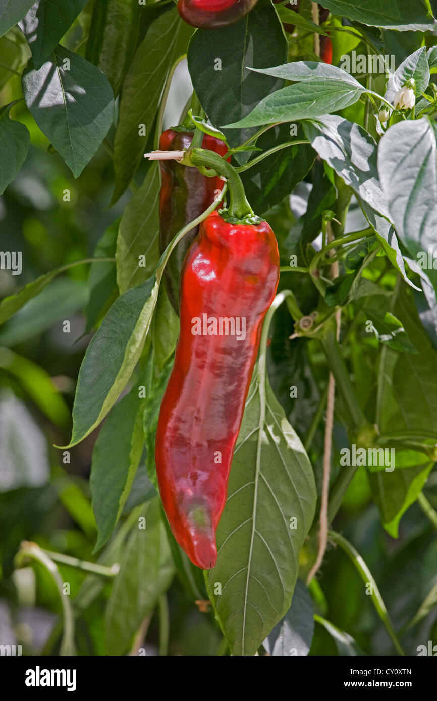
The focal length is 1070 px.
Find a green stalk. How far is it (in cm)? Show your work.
Position in the image: (366, 581)
Opposite edges: (334, 530), (404, 654)
Size in the image = √((404 - 334)² + (654 - 530)²) = 142 px
Real size ≈ 8.1 cm
Depth = focal length × real size / size in the image = 1070 × 8.1 / 142 = 61.0 cm
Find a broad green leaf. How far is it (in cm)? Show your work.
Position in the image: (260, 524)
Opposite edges: (246, 654), (266, 381)
Size in the image = √((266 - 246)² + (654 - 381)²) = 274 px
Real size ≈ 13.1 cm
Depth = focal length × real size / size in the image = 1070 × 13.1 / 274 = 51.2 cm
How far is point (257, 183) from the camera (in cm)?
50.3
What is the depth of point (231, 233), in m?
0.44
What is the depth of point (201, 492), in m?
0.46
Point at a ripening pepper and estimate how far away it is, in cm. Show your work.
Position in the image: (211, 371)
Opposite edges: (188, 556), (231, 183)
Size in the image = √((231 - 188)² + (556 - 183)²) = 375 px
Real size ≈ 16.2 cm
Depth = focal length × real size / size in the image = 1070 × 16.2 / 375 = 46.2 cm
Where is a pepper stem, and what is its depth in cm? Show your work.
Position in the image: (233, 184)
Opposite edges: (198, 149), (254, 223)
Size in the image = √((254 - 198)² + (223 - 149)²) = 93 px
Real size ≈ 3.9 cm
Depth = focal length × real size / size in the image = 1070 × 3.9 / 93 = 44.9 cm
